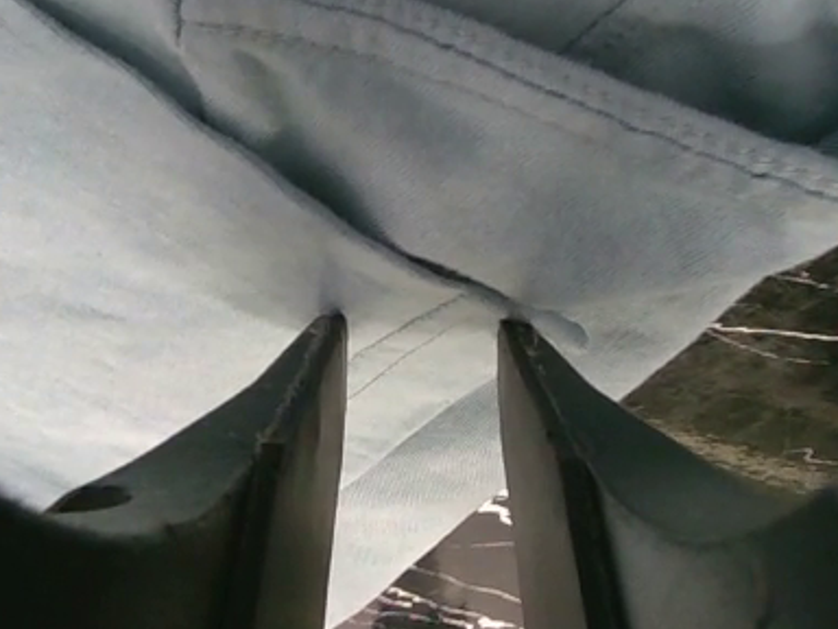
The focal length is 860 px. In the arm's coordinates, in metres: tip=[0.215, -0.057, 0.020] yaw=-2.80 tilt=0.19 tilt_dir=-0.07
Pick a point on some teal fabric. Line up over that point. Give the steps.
Teal fabric: pixel (564, 16)
Spot straight below the gripper: (422, 326)
Offset right in the picture ≈ 0.018 m
Offset up in the picture ≈ 0.063 m
Picture right, in the arm's axes = (cos(yaw), sin(yaw)) = (cos(-2.80), sin(-2.80)) = (-0.942, -0.335)
Picture up, in the arm's axes = (-sin(yaw), cos(yaw)) = (0.335, -0.942)
Move = offset right × picture right + offset up × picture up = 0.018 × (-0.942, -0.335) + 0.063 × (0.335, -0.942) = (0.004, -0.065) m
New position = tip + move = (0.215, -0.057) + (0.004, -0.065) = (0.219, -0.122) m
Distance to move = √(0.004² + (-0.065)²) = 0.065 m
Lined up before the move (within 0.02 m)? 0.065 ≥ 0.02, so no
